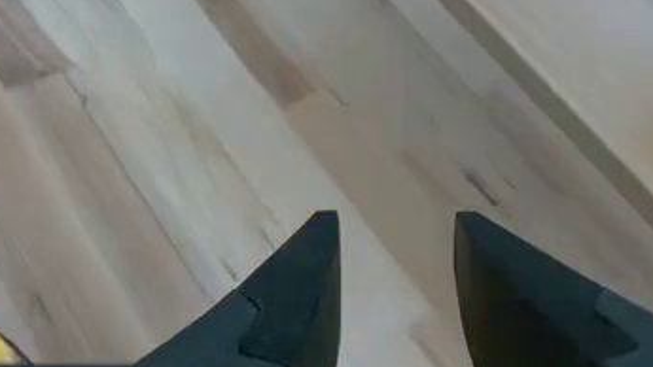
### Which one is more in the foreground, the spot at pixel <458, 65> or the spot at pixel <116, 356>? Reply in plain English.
From the camera's viewpoint, the closer of the spot at pixel <458, 65> and the spot at pixel <116, 356> is the spot at pixel <116, 356>.

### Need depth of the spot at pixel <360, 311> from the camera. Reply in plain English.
Judging by eye, the spot at pixel <360, 311> is 33.4 cm from the camera.

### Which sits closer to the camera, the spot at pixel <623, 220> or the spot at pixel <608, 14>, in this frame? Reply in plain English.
Measured from the camera, the closer of the spot at pixel <623, 220> and the spot at pixel <608, 14> is the spot at pixel <608, 14>.

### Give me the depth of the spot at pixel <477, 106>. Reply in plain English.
Seen from the camera, the spot at pixel <477, 106> lies at a depth of 42.1 cm.

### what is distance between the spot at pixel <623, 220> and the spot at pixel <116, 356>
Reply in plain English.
The Euclidean distance from the spot at pixel <623, 220> to the spot at pixel <116, 356> measures 31.9 cm.

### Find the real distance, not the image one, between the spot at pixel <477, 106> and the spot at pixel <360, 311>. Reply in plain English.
The spot at pixel <477, 106> and the spot at pixel <360, 311> sit about 17.2 cm from each other.

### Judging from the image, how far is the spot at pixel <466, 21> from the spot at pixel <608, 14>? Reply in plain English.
The estimated distance from the spot at pixel <608, 14> to the spot at pixel <466, 21> is 6.9 cm.

